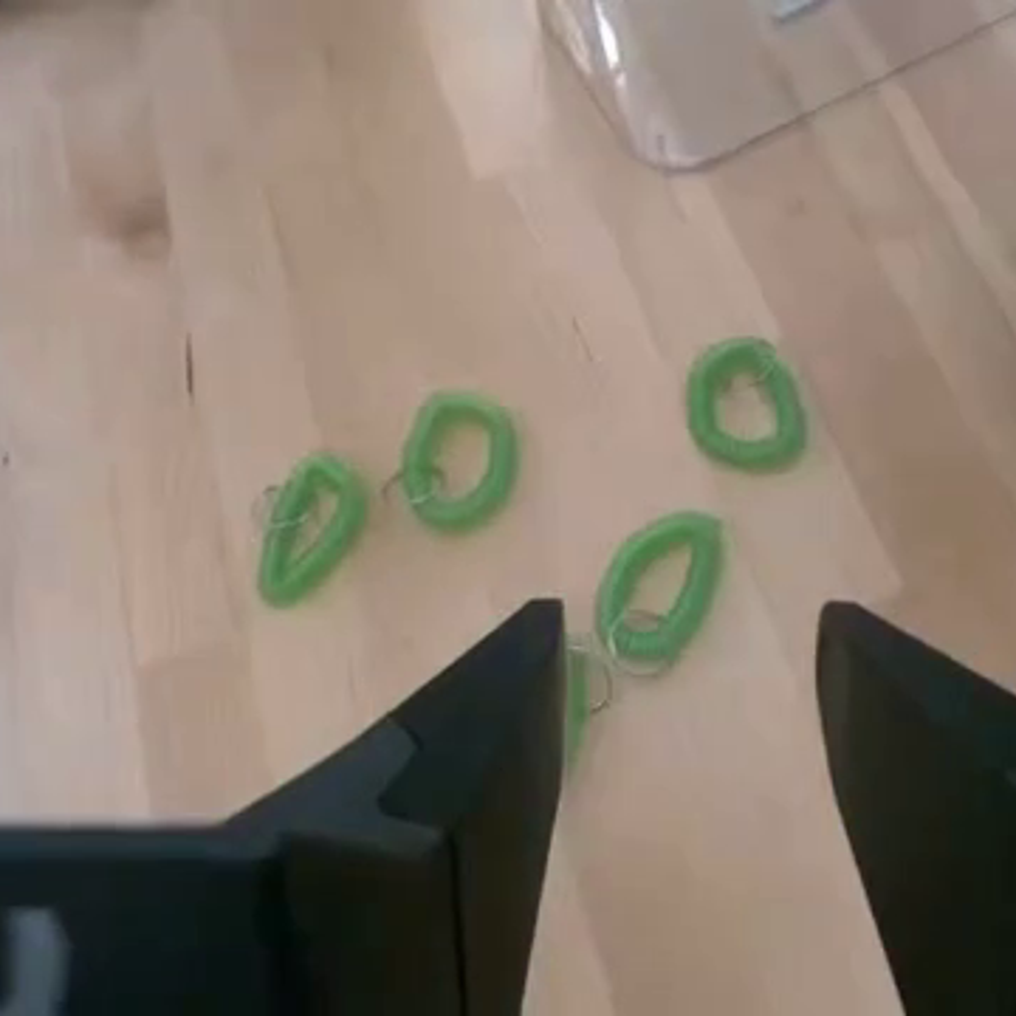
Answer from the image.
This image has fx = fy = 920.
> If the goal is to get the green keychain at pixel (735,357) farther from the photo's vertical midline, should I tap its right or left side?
left
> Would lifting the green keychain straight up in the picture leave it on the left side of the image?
no
